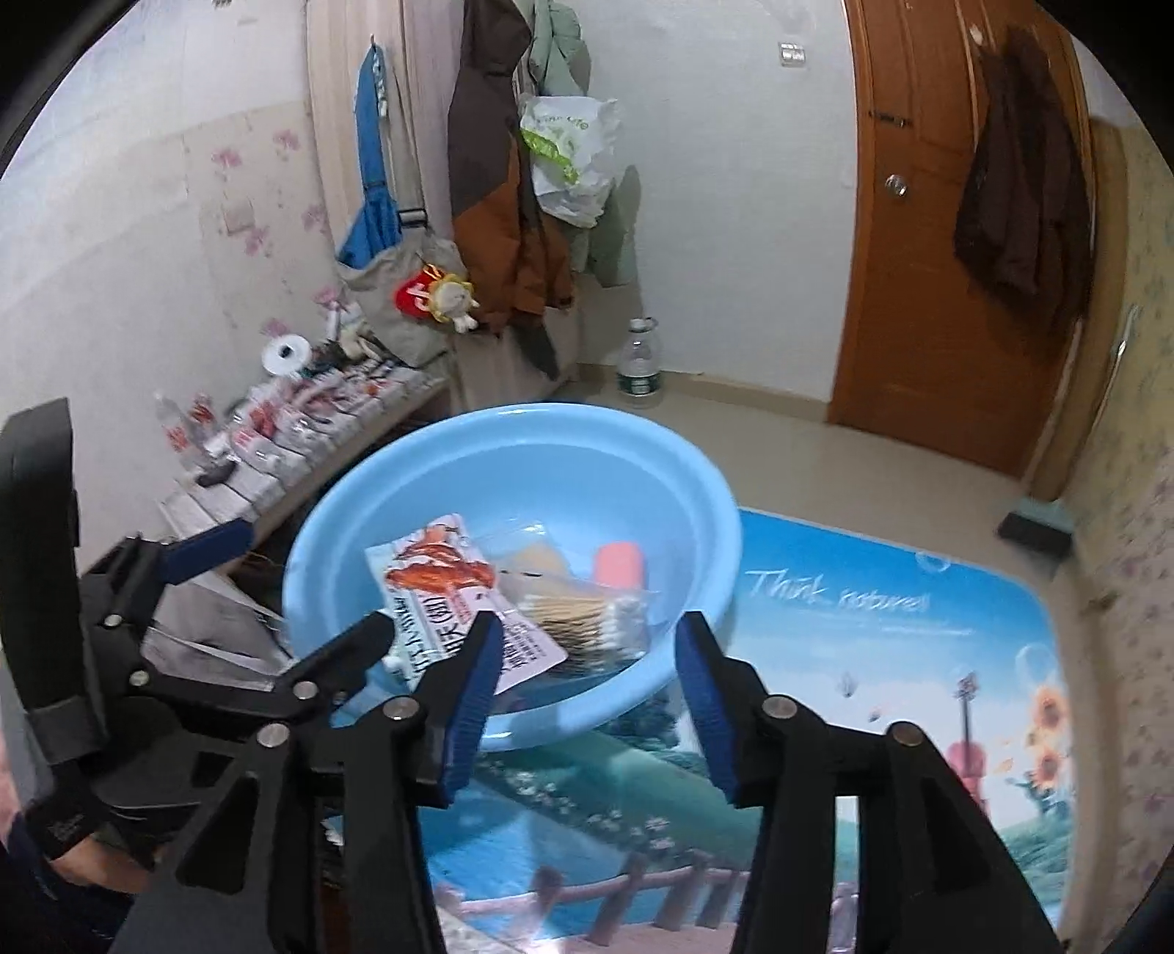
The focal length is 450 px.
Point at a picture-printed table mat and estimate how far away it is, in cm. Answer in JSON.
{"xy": [881, 661], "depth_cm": 24.0}
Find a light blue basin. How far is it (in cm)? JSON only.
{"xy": [514, 470], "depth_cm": 33.7}
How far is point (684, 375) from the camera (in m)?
1.61
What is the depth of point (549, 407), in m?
0.33
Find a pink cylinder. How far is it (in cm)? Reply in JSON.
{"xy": [621, 566], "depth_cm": 28.7}
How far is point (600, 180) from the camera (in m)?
0.89
